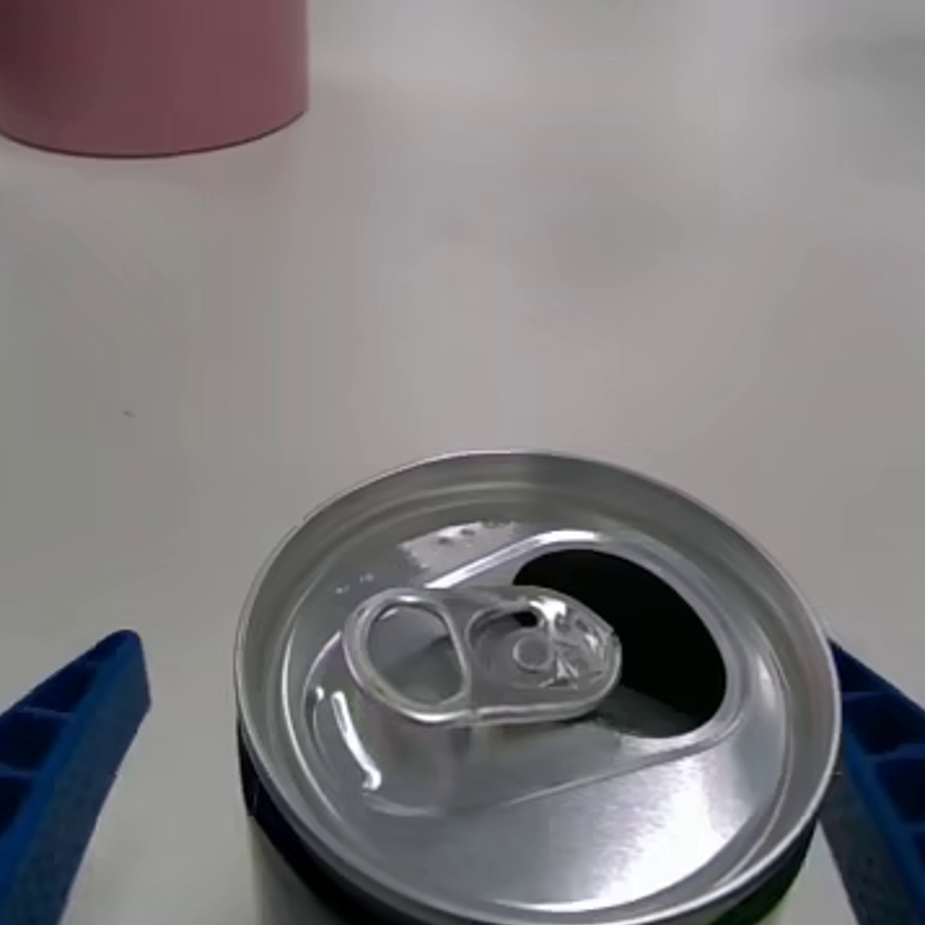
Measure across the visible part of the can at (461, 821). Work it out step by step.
Actual size ≈ 4.5 cm
Endpoints: (250, 821), (814, 821)
Size in pixels = 814 − 250 = 564 px
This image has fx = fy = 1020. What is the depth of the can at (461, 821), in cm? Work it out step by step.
Depth = focal length × actual size / size in pixels = 1020 × 4.5 / 564 = 8.1 cm
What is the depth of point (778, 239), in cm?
40.3
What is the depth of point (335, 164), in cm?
44.0
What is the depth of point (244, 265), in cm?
35.9
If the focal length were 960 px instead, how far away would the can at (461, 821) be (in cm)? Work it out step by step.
Depth = focal length × actual size / size in pixels = 960 × 4.5 / 564 = 7.7 cm
